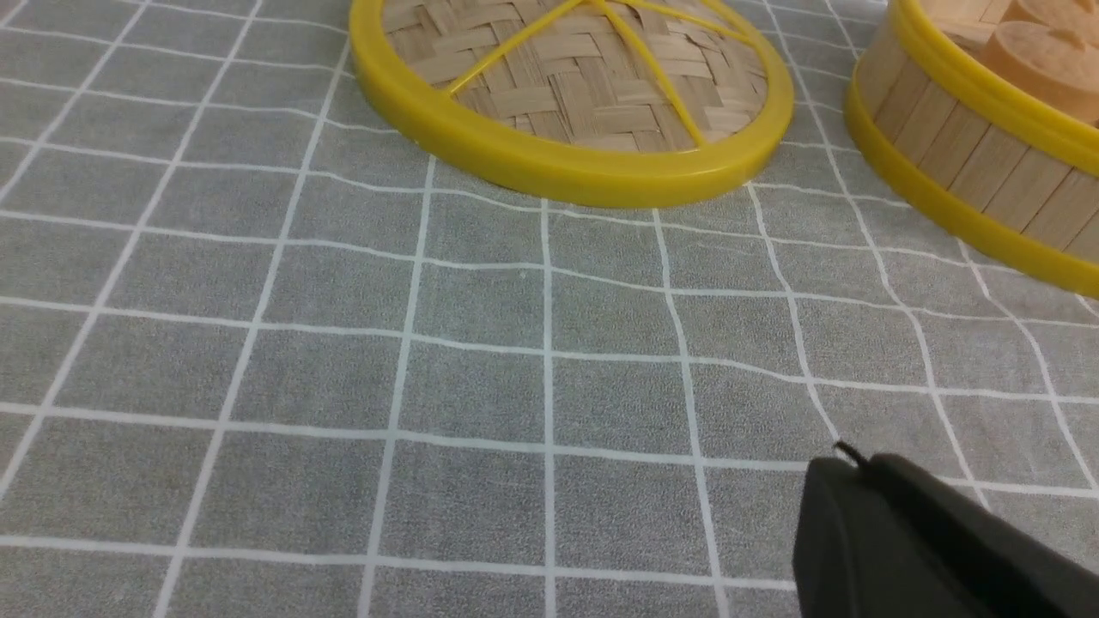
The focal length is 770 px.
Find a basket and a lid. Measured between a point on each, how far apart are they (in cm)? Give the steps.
Basket: at (961, 154), depth: about 35.0 cm
Lid: at (567, 81), depth: about 34.6 cm
Gap in the image plane: about 17.9 cm
Depth gap = 35.0 - 34.6 = 0.4 cm
Straight-line distance = sqrt(gap in the image plane^2 + depth gap^2) = sqrt(17.9^2 + 0.4^2) = 17.9 cm
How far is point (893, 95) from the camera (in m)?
0.378
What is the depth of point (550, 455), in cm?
23.9
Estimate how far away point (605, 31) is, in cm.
36.6
